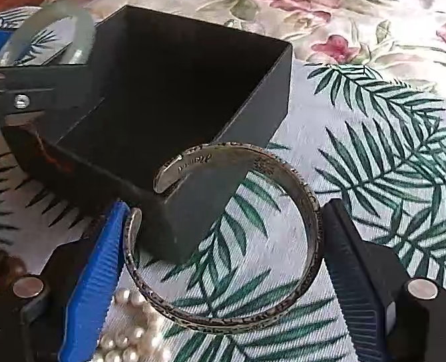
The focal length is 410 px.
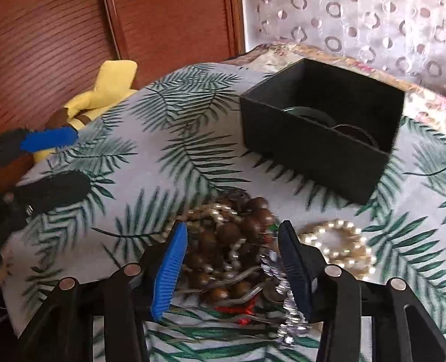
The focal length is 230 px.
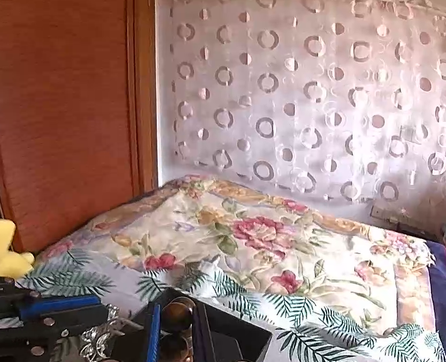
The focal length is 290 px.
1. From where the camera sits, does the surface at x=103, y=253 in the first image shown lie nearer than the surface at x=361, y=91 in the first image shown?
Yes
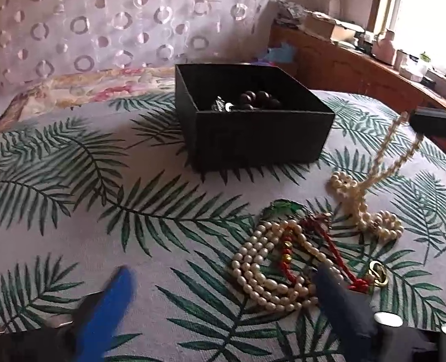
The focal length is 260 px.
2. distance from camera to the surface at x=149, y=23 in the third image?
1952 millimeters
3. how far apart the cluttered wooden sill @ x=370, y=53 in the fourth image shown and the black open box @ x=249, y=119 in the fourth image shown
1852 millimeters
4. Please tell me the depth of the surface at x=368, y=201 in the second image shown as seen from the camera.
149 millimeters
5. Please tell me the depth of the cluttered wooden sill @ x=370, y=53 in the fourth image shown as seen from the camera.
1450 millimeters
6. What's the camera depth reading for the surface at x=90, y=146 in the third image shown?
1083 millimeters
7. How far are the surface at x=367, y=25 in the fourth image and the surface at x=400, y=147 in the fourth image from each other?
1901 millimeters
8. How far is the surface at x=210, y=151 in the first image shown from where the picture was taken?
129 millimeters
